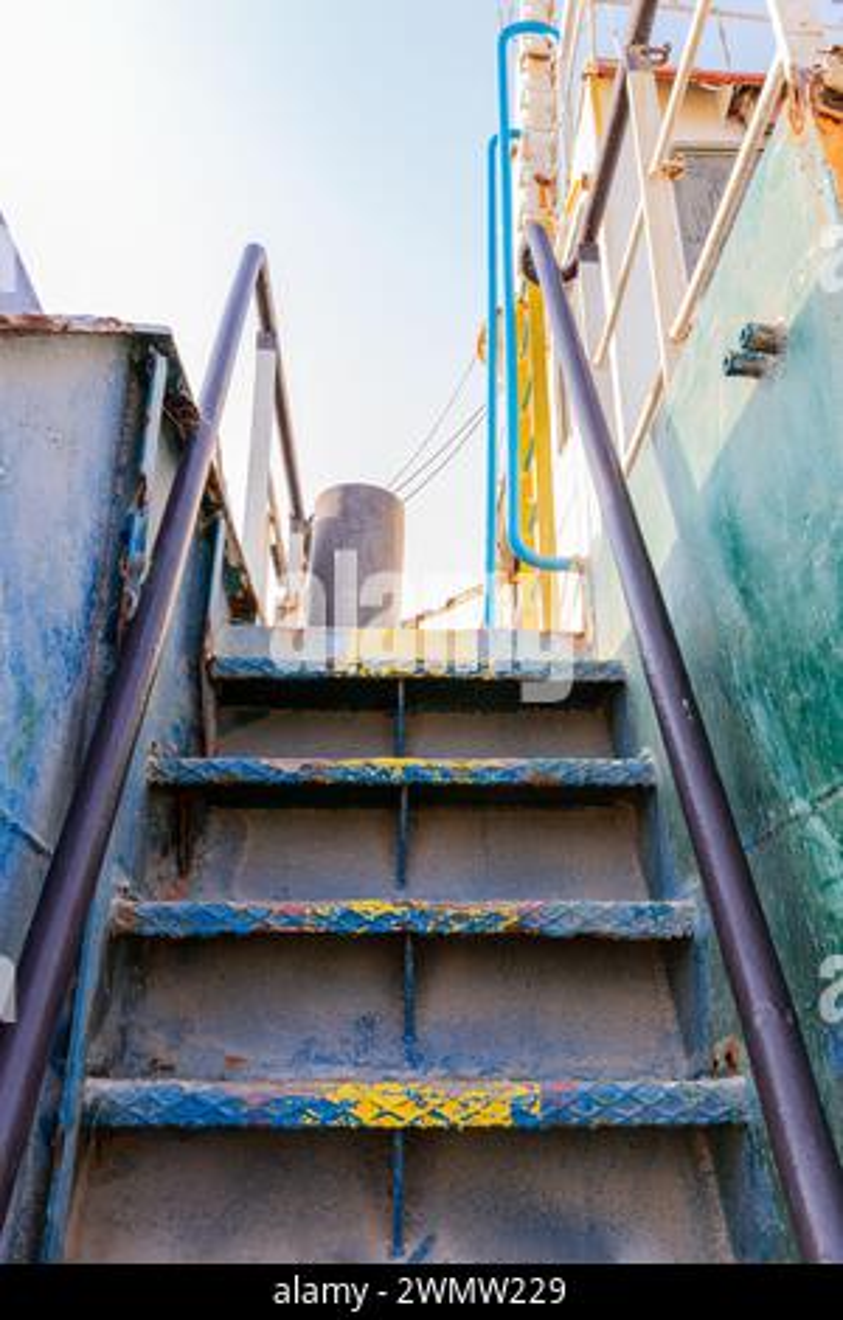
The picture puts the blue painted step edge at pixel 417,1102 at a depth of 1.3 metres.
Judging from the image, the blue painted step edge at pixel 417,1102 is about 0.7 metres long.
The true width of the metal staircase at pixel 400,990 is 0.8 metres.
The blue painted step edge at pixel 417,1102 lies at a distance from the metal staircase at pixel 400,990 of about 0.3 metres.
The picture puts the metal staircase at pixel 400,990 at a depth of 1.5 metres.
